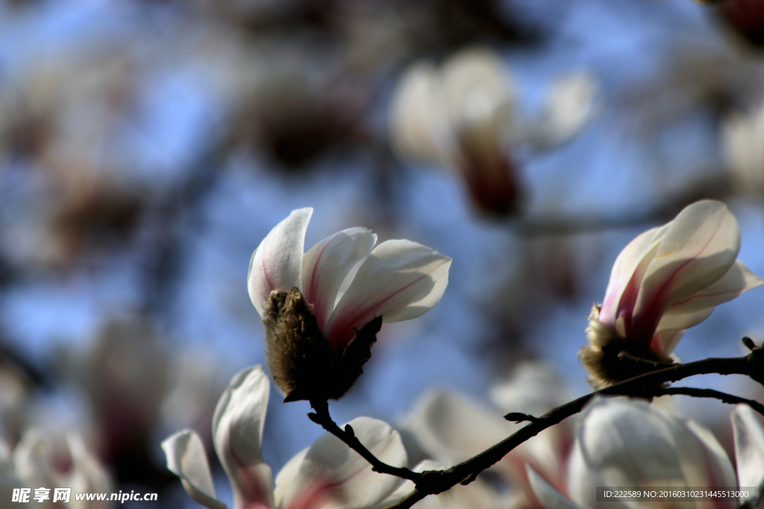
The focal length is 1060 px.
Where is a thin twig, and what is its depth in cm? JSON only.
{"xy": [357, 443], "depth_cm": 29.9}
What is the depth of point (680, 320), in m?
0.316
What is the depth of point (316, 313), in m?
0.308
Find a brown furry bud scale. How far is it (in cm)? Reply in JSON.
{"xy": [310, 351], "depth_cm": 30.2}
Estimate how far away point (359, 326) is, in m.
0.308
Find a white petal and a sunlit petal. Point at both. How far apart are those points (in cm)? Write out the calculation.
White petal: pixel (648, 448), depth ≈ 29.8 cm
Sunlit petal: pixel (686, 261), depth ≈ 30.0 cm
Gap across the image ≈ 5.4 cm
Depth gap = 30.0 - 29.8 = 0.2 cm
Total distance = sqrt(gap across the image^2 + depth gap^2) = sqrt(5.4^2 + 0.2^2) = 5.4 cm
